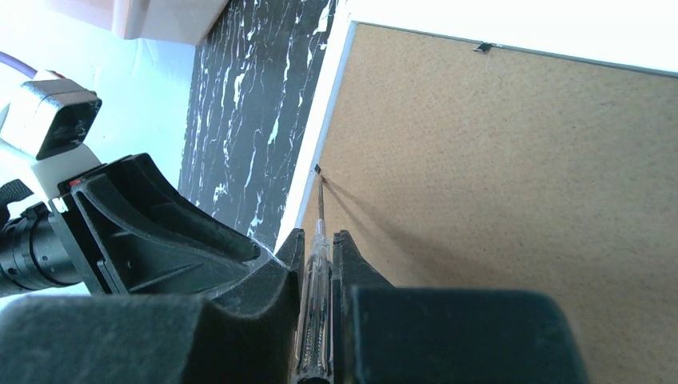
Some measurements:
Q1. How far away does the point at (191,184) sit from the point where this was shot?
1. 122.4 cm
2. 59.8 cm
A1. 2. 59.8 cm

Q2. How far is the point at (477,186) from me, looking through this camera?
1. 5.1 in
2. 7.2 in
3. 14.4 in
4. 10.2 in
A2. 1. 5.1 in

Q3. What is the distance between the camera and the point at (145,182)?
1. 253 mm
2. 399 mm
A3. 1. 253 mm

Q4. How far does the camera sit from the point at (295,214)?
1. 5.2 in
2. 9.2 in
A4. 2. 9.2 in

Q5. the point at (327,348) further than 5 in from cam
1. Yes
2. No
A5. 2. No

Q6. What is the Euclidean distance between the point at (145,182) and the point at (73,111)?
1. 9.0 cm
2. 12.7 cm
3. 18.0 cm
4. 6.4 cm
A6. 4. 6.4 cm

